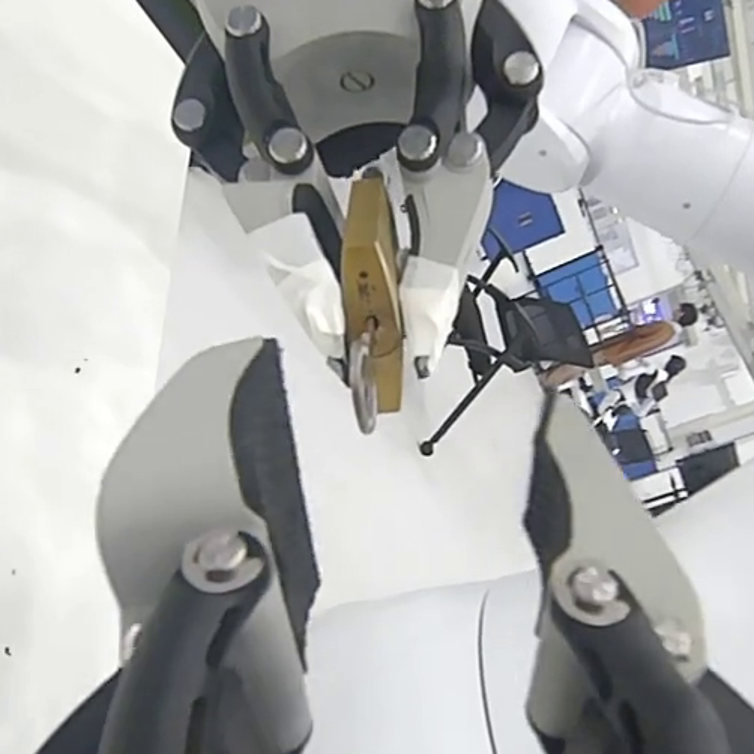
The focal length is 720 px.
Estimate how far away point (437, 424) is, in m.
3.256
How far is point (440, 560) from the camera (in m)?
2.694
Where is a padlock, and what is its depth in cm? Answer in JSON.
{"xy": [376, 292], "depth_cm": 14.9}
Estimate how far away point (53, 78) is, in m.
0.442
